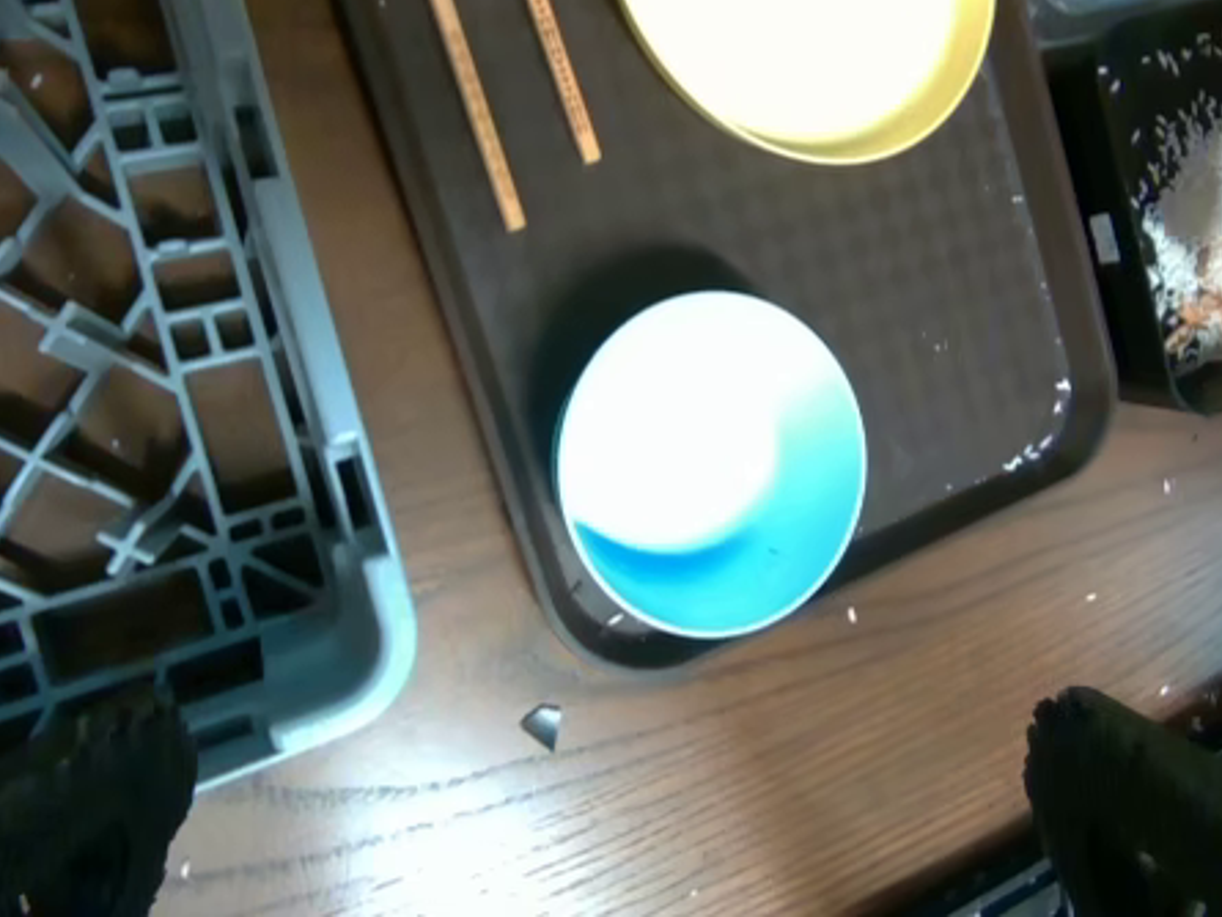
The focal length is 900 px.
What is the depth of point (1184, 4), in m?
0.455
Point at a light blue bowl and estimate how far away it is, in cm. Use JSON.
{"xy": [712, 448], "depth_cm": 35.8}
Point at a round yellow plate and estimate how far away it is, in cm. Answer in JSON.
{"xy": [808, 26], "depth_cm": 37.8}
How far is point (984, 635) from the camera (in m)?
0.418
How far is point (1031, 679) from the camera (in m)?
0.429
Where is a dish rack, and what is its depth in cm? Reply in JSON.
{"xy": [17, 259], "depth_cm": 27.1}
